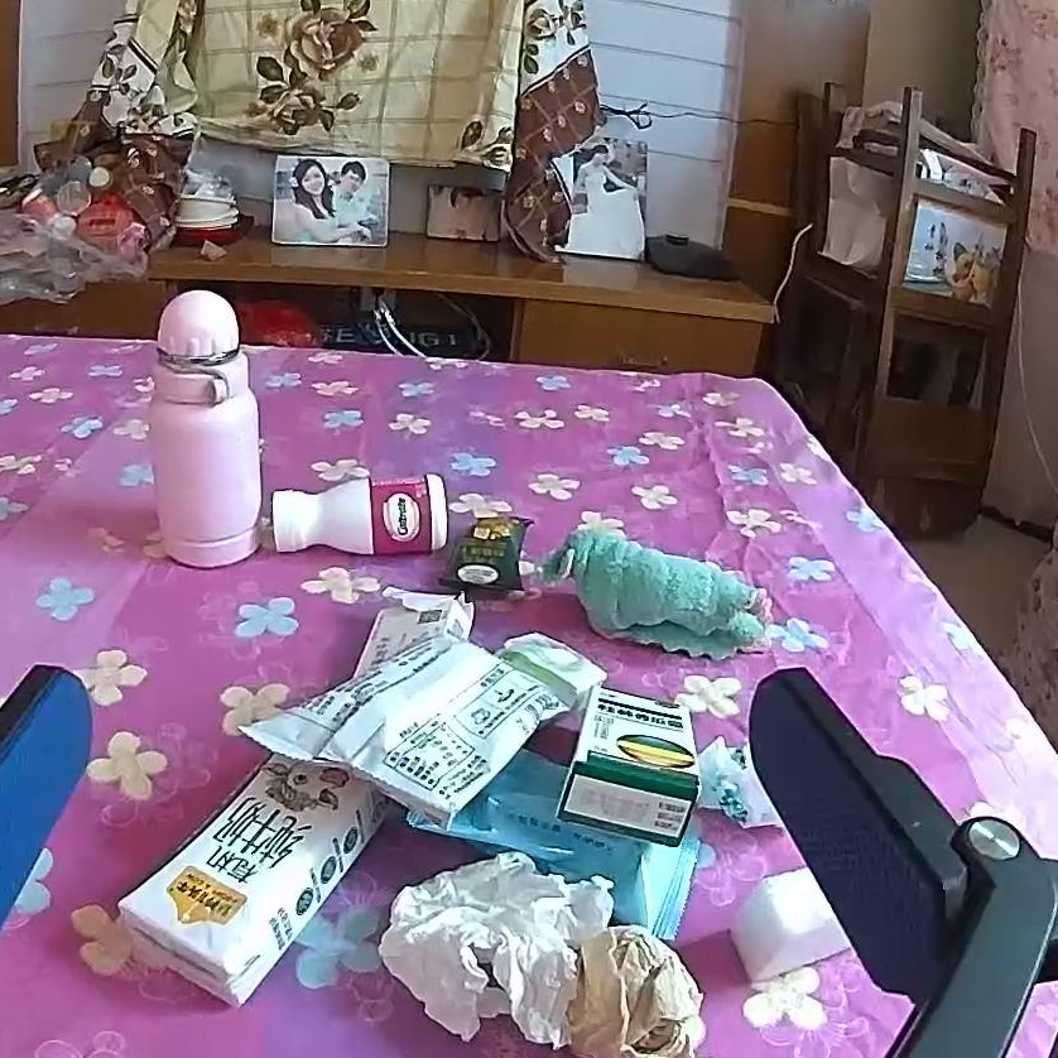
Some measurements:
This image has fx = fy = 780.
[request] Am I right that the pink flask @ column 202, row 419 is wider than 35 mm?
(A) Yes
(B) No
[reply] A
